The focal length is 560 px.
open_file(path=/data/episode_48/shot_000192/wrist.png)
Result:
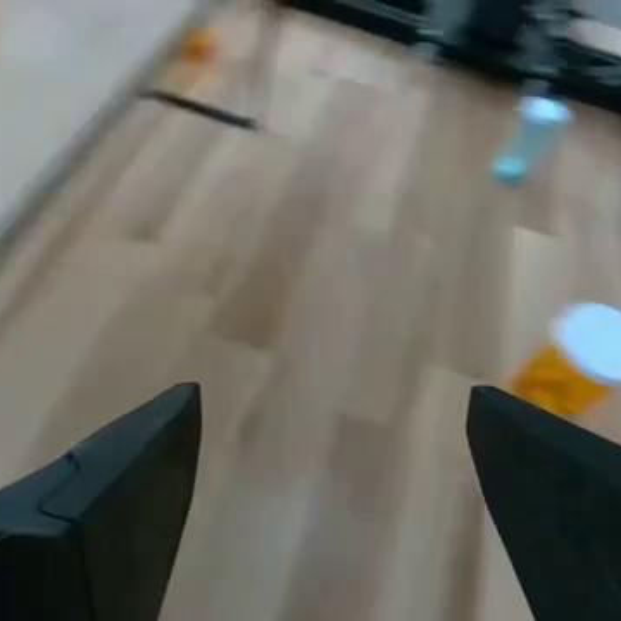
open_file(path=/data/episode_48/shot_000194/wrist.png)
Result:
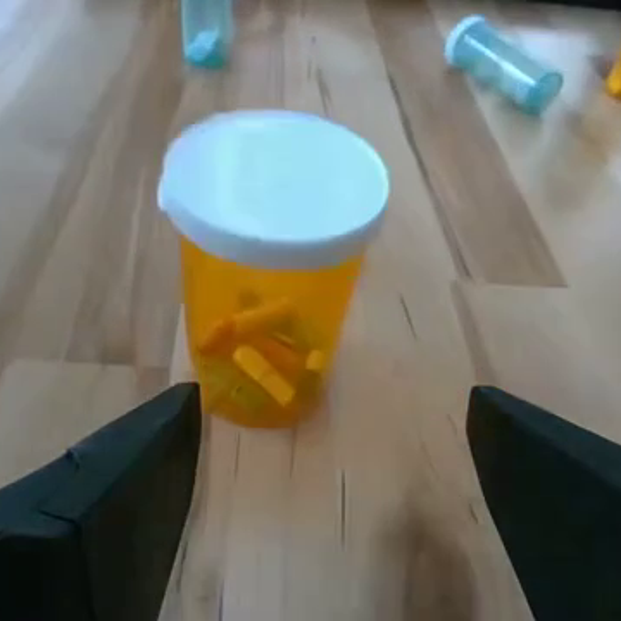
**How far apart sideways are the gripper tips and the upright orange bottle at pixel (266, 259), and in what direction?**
Close to 1.5 cm left.

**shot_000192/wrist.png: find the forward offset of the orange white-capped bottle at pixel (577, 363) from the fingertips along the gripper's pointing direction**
It's 14.6 cm.

